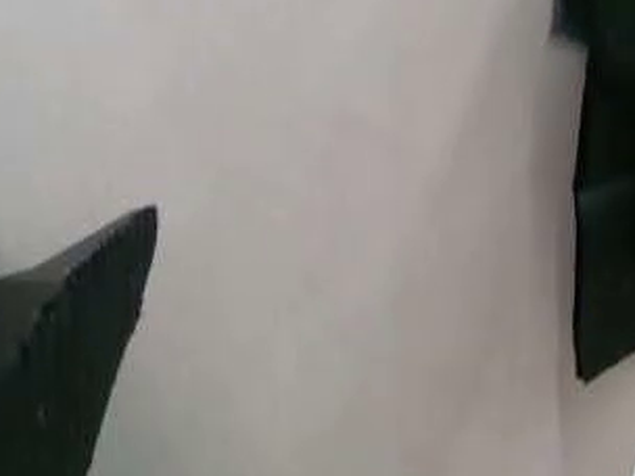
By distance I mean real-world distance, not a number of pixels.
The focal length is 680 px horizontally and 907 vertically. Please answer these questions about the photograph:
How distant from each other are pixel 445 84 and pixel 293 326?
0.615ft

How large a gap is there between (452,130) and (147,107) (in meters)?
0.229

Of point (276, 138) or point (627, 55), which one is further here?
point (276, 138)

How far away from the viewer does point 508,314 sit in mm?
539

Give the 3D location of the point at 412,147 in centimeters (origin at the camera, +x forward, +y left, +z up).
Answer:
(51.3, -7.4, 5.2)

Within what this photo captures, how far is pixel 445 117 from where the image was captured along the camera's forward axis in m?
0.506

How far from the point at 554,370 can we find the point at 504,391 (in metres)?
0.043

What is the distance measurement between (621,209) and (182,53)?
323mm

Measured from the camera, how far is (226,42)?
503 mm

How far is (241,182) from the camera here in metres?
0.527

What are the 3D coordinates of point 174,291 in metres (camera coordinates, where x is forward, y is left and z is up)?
(0.550, 0.112, -0.032)

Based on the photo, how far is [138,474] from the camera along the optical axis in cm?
59.2

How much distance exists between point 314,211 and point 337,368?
4.00 inches

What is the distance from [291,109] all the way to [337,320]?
0.434 feet

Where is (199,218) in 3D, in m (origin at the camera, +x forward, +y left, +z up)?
(0.536, 0.090, 0.012)

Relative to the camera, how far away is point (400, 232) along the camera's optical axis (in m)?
0.529

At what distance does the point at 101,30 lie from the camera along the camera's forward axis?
0.506 meters

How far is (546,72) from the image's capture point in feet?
1.619

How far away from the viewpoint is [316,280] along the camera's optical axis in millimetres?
542

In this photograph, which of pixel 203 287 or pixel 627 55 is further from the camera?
pixel 203 287

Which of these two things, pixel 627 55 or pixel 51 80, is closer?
pixel 627 55
